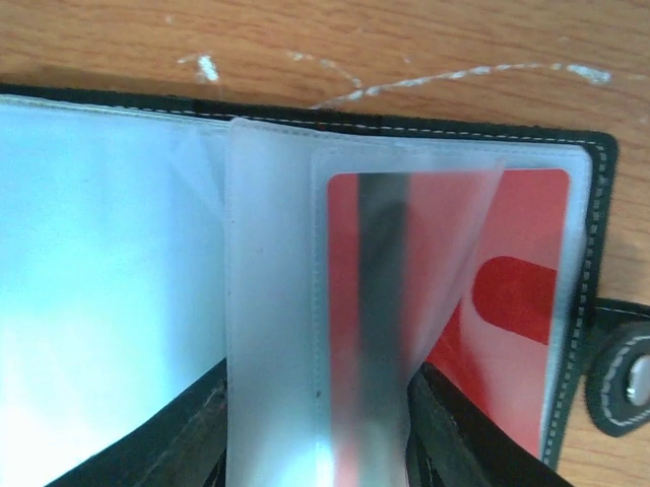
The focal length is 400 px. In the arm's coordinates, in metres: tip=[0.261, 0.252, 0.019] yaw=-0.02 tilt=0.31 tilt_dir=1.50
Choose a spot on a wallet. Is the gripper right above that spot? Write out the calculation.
Wallet: at (326, 251)
Spot straight below the gripper: (330, 374)
Gap right in the image ≈ -0.001 m
Gap up in the image ≈ 0.030 m
Image right, in the arm's axes = (cos(yaw), sin(yaw)) = (cos(-0.02), sin(-0.02)) = (1.000, -0.020)
Image up, in the arm's axes = (-sin(yaw), cos(yaw)) = (0.020, 1.000)
Move = gap right × image right + gap up × image up = -0.001 × (1.000, -0.020) + 0.030 × (0.020, 1.000) = (0.000, 0.030) m
New position = tip + move = (0.261, 0.252) + (0.000, 0.030) = (0.261, 0.282) m
Length of the move = √(0.000² + 0.030²) = 0.030 m
Lined up (within 0.02 m)? 0.030 ≥ 0.02, so no
